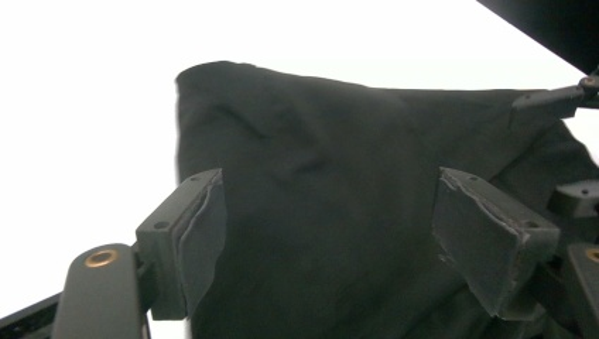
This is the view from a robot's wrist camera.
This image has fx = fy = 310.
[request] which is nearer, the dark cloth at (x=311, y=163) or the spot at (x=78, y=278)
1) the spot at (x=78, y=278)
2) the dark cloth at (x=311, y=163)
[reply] 1
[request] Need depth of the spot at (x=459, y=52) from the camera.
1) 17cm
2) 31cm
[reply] 2
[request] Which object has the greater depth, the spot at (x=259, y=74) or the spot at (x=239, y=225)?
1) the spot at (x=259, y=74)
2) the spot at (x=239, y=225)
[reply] 1
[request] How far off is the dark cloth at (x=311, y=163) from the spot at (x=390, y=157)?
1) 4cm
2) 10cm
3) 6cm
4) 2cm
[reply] 3
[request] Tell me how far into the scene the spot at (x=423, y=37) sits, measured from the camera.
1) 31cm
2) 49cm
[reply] 1
